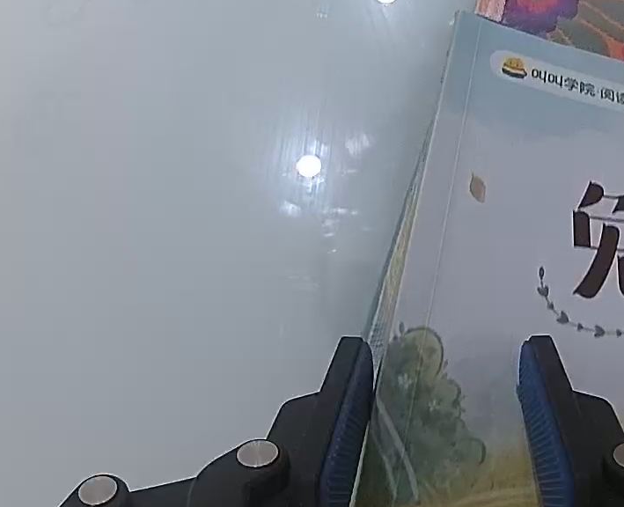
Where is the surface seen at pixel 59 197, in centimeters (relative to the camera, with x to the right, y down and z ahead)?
(-11.4, -2.2, 22.1)

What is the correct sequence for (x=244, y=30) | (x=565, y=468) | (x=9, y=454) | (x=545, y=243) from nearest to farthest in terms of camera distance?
1. (x=565, y=468)
2. (x=545, y=243)
3. (x=9, y=454)
4. (x=244, y=30)

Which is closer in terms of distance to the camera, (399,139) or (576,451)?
(576,451)

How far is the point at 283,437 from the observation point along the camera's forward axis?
8.8cm

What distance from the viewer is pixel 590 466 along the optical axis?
71mm

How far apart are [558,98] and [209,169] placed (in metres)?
0.133

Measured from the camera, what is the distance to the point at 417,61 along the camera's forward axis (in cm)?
21.7

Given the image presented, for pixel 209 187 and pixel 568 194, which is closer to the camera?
pixel 568 194

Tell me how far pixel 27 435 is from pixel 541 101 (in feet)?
0.721

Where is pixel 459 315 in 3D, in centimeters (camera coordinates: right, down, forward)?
(3.5, 1.5, 12.7)

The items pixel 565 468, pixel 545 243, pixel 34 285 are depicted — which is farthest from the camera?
pixel 34 285

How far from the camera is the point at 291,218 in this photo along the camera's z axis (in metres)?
0.198

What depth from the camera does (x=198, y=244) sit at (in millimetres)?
201

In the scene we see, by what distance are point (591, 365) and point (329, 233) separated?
0.104 meters

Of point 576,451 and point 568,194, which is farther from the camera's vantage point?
point 568,194

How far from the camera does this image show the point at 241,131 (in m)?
0.216

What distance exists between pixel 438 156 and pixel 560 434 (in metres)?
0.084

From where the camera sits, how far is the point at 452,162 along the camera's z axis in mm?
140

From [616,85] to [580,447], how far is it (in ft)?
0.395

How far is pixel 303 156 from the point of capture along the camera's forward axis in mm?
207

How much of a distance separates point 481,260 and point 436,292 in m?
0.014

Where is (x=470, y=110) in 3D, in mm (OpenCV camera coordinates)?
(44, -41, 145)

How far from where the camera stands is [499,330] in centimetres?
12.4
